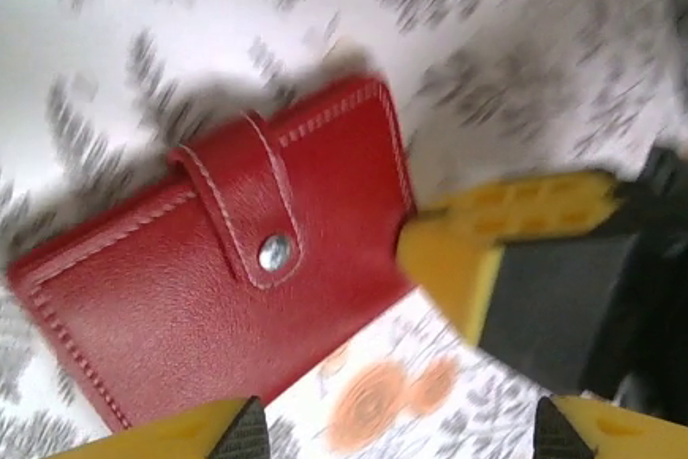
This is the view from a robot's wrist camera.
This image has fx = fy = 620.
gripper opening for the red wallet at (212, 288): 4 inches.
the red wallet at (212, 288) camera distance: 6 inches.
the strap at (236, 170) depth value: 6 inches.
